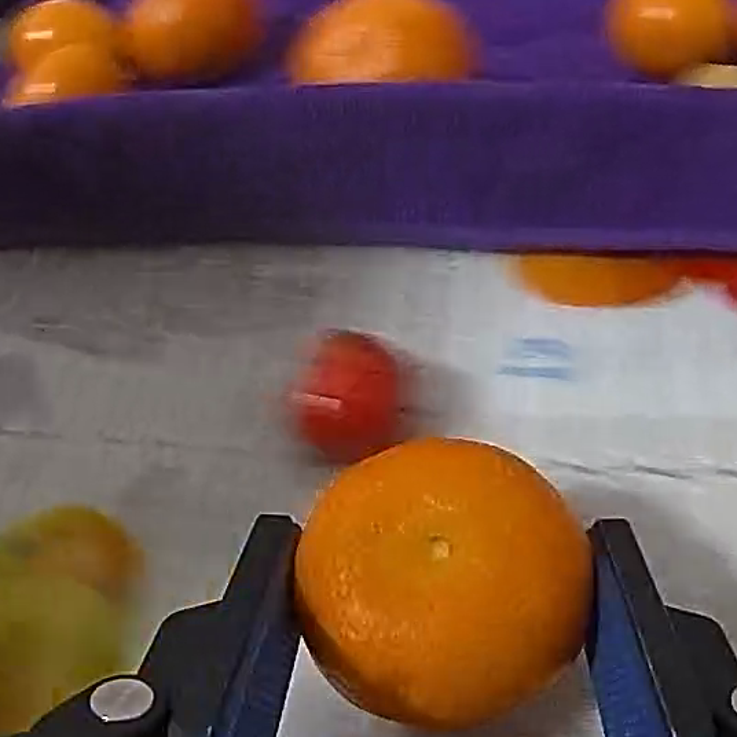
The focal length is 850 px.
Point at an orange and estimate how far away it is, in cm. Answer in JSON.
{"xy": [444, 571], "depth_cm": 10.1}
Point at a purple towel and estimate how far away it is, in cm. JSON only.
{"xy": [552, 149], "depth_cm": 17.5}
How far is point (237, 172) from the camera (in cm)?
18.8
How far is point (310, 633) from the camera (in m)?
0.103
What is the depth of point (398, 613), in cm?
9.9
